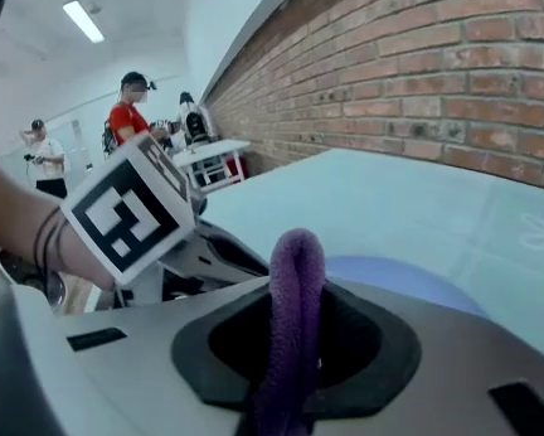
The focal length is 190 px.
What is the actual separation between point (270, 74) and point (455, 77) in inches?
36.47

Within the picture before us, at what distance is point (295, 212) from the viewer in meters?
0.361

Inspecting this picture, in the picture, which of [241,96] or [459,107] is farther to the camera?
[241,96]

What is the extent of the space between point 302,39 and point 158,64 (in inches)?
150.57

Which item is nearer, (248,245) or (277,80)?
(248,245)

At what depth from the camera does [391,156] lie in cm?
47.6

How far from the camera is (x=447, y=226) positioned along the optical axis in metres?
0.208

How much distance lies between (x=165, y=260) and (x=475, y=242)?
32.8cm

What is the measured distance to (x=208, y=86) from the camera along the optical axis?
74.70 inches

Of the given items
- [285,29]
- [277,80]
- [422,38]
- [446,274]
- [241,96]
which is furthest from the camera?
[241,96]

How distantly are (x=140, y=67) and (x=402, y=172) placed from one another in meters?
4.484

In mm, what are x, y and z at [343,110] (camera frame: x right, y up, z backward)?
(244, 374, -564)

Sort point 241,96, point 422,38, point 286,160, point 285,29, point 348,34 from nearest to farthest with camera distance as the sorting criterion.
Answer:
point 422,38 → point 348,34 → point 285,29 → point 286,160 → point 241,96

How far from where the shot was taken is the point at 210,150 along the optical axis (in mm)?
1396

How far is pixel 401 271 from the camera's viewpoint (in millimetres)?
163

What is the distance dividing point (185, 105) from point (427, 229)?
3.035 metres

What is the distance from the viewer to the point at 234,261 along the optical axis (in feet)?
0.671

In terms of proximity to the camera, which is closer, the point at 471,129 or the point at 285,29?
the point at 471,129

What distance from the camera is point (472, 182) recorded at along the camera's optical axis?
257 millimetres

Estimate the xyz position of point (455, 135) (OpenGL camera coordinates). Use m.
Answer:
(0.416, 0.173, -0.287)

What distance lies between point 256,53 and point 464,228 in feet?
4.227

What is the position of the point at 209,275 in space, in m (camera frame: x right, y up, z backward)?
(-0.045, -0.042, -0.139)

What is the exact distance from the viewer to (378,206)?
30.3 centimetres
